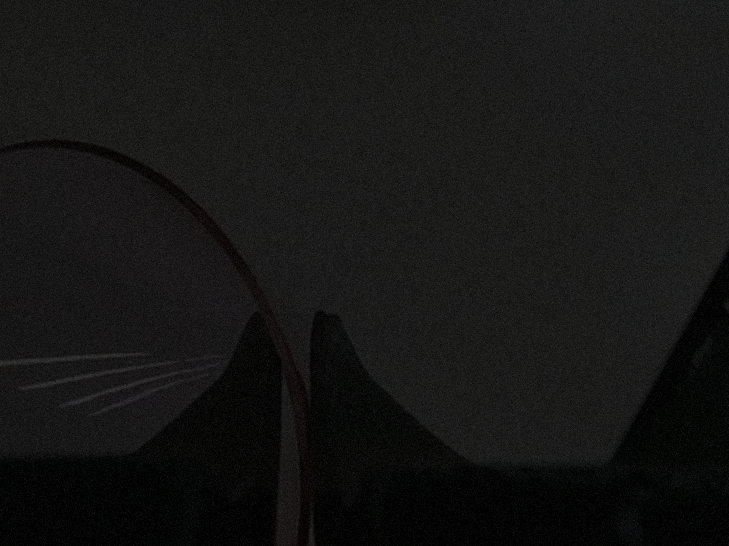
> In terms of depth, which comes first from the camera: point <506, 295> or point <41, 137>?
Point <41, 137>
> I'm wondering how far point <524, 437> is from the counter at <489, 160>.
13.6 cm
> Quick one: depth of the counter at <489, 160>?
31.4 cm
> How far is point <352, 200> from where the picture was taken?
31.0 cm
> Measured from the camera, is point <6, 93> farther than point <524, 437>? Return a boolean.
False
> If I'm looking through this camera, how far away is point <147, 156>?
29.1 cm
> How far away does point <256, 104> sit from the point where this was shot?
29.2 cm
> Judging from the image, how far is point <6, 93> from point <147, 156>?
6.0 cm
